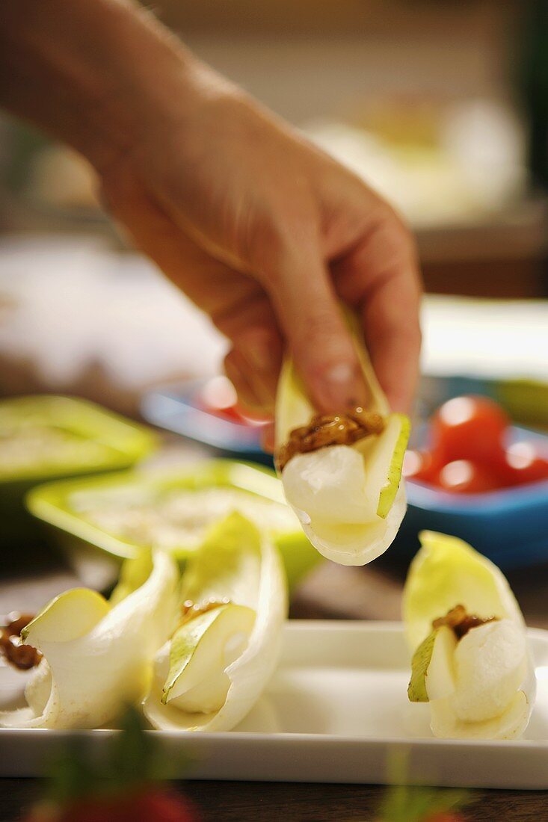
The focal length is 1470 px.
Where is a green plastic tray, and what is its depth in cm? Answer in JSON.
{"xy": [162, 482], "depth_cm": 75.4}
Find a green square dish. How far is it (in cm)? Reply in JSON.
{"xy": [165, 514], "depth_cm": 71.1}
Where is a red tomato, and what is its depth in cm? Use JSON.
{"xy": [469, 430], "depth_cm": 76.4}
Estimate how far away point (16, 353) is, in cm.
107.4
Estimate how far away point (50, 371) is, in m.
1.056
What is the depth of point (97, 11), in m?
0.679
